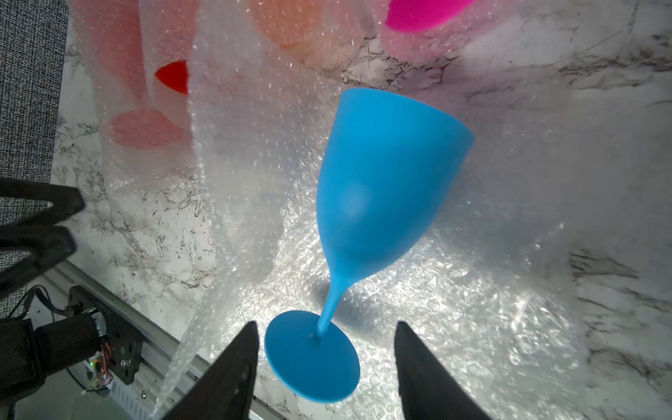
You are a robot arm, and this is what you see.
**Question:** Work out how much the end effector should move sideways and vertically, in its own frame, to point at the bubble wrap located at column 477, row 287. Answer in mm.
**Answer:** right 110, then down 42

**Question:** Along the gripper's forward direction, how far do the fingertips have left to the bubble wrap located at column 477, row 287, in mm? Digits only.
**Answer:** 68

